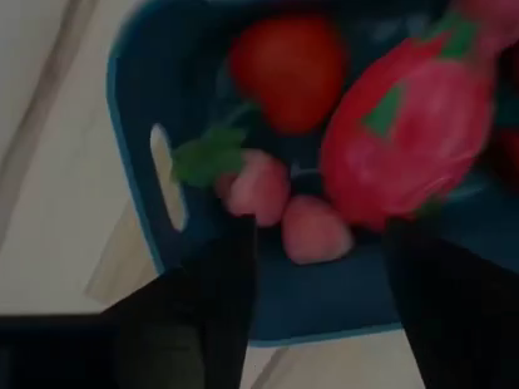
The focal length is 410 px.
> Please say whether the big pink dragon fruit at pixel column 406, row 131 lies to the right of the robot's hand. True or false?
True
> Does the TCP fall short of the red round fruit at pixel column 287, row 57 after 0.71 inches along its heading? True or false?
True
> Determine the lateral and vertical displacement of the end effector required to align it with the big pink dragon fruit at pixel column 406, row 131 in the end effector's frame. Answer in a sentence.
To line the gripper up with the big pink dragon fruit at pixel column 406, row 131 in its own frame, it should move 0.025 metres right and 0.025 metres up.
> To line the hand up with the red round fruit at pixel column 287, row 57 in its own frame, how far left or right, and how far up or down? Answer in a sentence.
The alignment correction needed for the red round fruit at pixel column 287, row 57 in the gripper's own frame is 0.009 metres left and 0.044 metres up.
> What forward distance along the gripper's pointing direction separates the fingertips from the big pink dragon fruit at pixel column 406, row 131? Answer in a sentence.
In the gripper's forward direction, the gap from the tips to the big pink dragon fruit at pixel column 406, row 131 measures 0.016 metres.
